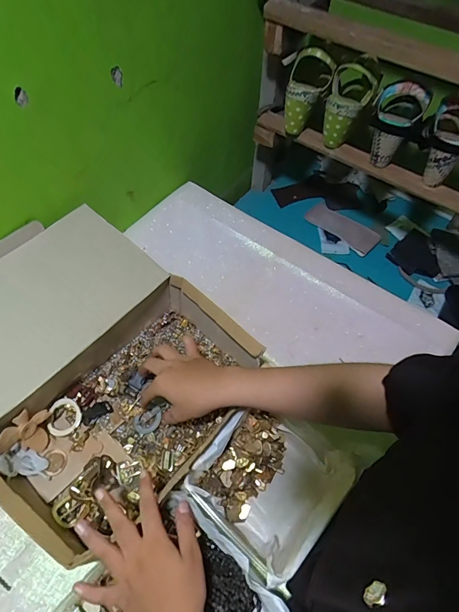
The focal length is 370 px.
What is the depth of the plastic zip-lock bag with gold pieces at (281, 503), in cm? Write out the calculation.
Edge pixels: (317, 430), (232, 542)
Real size across the line of sight ~ 18.5 cm
Apparent size = sqrt((317 - 232)**2 + (542 - 430)**2) = 141 px
Distance from the camera = focal length * real size / apparent size = 370 * 18.5 / 141 = 48.5 cm
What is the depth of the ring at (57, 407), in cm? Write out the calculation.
Edge pixels: (64, 396), (64, 437)
Real size across the line of sight ~ 5.8 cm
Apparent size = 437 - 396 = 41 px
Distance from the camera = focal length * real size / apparent size = 370 * 5.8 / 41 = 52.3 cm
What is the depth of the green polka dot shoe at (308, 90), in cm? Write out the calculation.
Edge pixels: (322, 48), (288, 135)
Real size across the line of sight ~ 17.7 cm
Apparent size = sqrt((322 - 288)**2 + (135 - 48)**2) = 93 px
Distance from the camera = focal length * real size / apparent size = 370 * 17.7 / 93 = 70.4 cm
